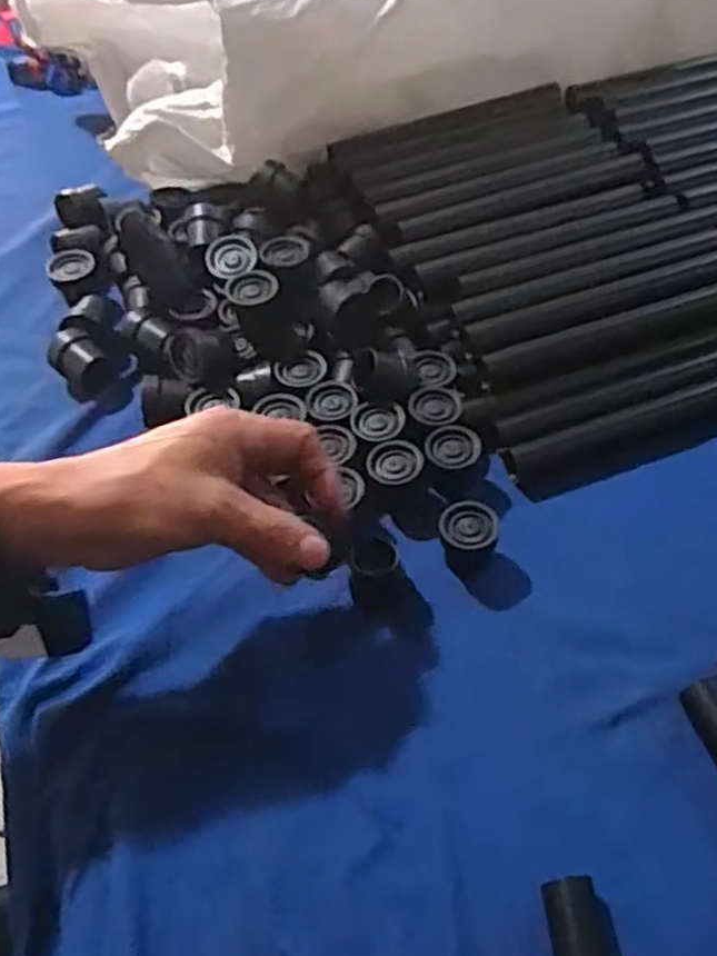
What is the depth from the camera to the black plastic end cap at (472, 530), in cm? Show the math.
Opposite edges: (438, 527), (499, 527)
Physical size across the view ≈ 3.8 cm
Size in the image = 499 - 438 = 61 px
Focal length ≈ 790 px
Distance from the camera = focal length · physical size / size in the image = 790 · 3.8 / 61 = 49.2 cm
